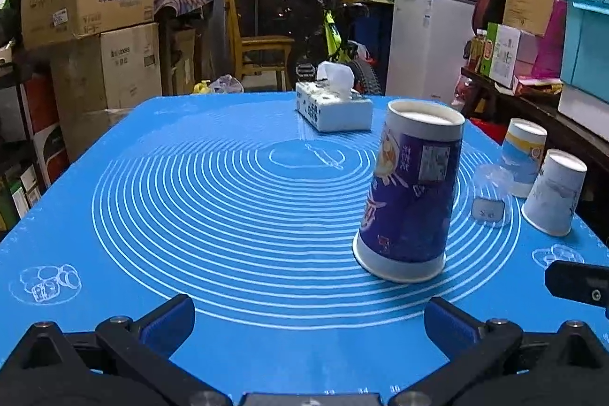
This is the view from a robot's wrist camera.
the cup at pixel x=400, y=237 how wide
6.3 cm
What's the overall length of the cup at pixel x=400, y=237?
14.0 cm
